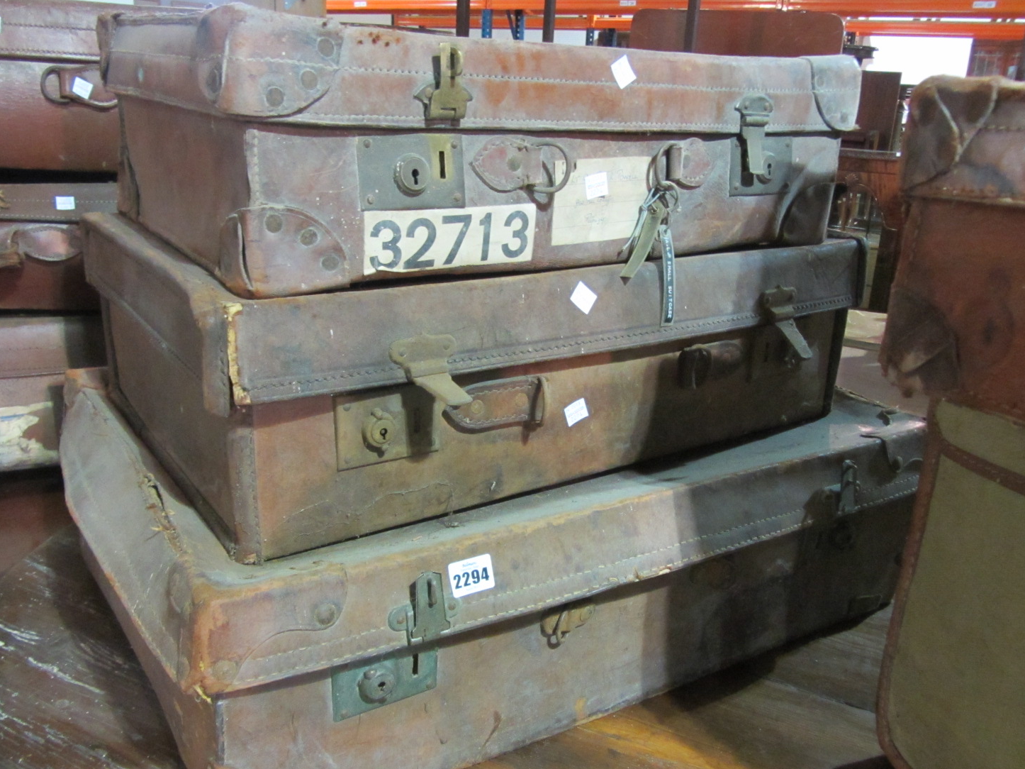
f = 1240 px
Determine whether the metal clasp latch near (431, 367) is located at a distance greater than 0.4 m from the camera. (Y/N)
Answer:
Y
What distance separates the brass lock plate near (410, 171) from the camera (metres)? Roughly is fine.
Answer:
1.00 m or so.
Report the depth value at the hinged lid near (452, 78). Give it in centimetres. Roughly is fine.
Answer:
Roughly 99 cm from the viewpoint.
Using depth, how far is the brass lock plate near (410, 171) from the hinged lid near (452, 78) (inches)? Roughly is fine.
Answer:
I'd say 3 in.
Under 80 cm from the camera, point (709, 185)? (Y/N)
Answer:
N
